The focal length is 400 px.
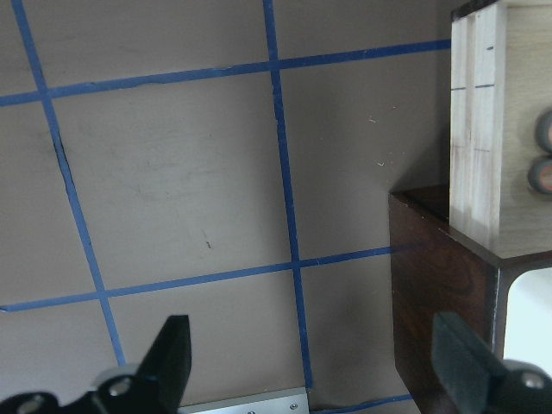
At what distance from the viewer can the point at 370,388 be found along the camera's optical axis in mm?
560

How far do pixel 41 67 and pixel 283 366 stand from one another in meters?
0.454

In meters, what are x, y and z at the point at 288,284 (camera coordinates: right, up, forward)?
(0.011, -0.099, 0.503)

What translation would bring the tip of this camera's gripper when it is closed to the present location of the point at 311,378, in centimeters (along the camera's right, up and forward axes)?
(3.2, -17.7, 38.5)

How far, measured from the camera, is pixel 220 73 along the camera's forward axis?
42.8 cm

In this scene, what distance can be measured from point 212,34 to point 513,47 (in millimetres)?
283

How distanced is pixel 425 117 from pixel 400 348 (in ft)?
0.966

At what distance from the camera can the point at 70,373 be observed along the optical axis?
506mm

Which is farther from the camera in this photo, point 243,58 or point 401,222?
point 401,222

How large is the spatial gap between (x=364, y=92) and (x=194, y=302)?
0.323 meters

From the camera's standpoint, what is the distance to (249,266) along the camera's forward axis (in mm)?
492

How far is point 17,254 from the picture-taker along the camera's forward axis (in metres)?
0.458

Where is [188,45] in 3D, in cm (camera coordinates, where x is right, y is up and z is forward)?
(-9.6, 16.9, 41.9)

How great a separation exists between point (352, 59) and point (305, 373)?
406 mm

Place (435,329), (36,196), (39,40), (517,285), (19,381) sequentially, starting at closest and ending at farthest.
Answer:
(435,329) → (517,285) → (39,40) → (36,196) → (19,381)

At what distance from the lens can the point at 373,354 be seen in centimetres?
54.5

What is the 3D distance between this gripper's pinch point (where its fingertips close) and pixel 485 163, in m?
0.250

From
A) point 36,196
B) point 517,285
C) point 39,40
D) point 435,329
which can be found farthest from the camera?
point 36,196

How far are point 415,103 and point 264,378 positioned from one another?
0.400 meters

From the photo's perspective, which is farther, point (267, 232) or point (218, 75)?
point (267, 232)

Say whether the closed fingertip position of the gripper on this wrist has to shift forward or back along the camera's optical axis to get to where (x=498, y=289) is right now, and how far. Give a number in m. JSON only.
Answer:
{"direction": "forward", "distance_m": 0.147}

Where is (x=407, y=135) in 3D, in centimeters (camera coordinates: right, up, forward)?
(14.9, 8.2, 46.6)

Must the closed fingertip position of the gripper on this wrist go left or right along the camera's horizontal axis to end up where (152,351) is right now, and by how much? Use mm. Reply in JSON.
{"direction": "left", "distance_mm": 50}

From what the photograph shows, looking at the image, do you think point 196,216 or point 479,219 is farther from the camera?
point 196,216

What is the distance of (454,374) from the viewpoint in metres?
0.128

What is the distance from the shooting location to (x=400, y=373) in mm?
535

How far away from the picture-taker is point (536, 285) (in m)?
0.303
